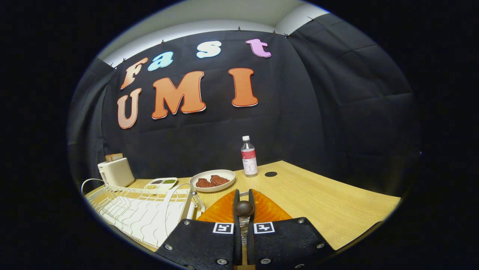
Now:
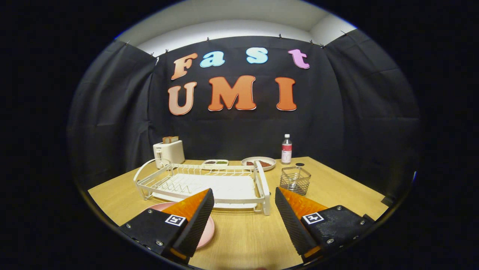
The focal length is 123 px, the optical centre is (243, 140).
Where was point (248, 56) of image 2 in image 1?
[199, 51]
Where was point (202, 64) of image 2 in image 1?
[150, 68]
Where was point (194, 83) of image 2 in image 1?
[139, 89]
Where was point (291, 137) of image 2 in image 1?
[253, 139]
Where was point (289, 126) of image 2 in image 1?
[252, 125]
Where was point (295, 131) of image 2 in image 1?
[261, 131]
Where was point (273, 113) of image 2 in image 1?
[229, 112]
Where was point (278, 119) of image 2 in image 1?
[236, 118]
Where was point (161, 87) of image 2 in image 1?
[113, 98]
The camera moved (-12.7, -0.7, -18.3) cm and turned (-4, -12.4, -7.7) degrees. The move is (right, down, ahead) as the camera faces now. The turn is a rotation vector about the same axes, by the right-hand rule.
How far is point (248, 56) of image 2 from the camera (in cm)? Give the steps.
Same point in image 1: (199, 51)
Lens distortion: too large to triangulate
Estimated depth ~ 77.7 cm
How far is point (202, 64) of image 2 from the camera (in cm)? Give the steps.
Same point in image 1: (150, 68)
Lens distortion: too large to triangulate
Estimated depth ~ 80.7 cm
